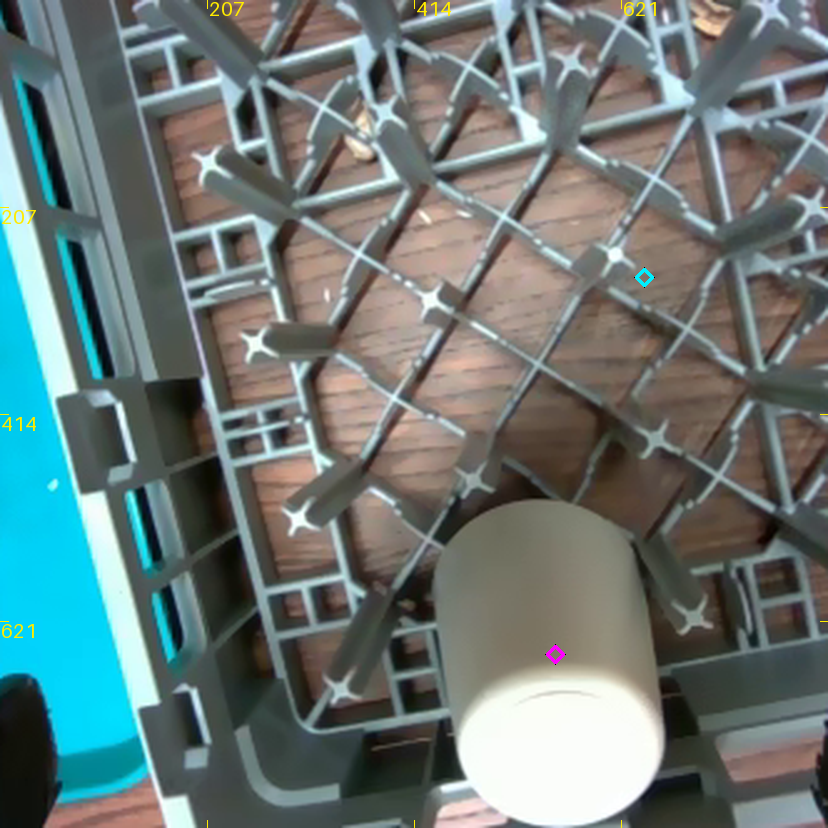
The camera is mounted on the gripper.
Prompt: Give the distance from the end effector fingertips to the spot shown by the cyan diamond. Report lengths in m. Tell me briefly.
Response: About 0.243 metres straight-line.

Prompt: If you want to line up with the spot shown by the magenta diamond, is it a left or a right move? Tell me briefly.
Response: Right for the spot shown by the magenta diamond.

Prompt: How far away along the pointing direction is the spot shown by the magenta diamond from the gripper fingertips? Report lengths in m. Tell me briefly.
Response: Roughly 0.104 metres ahead of the tips.

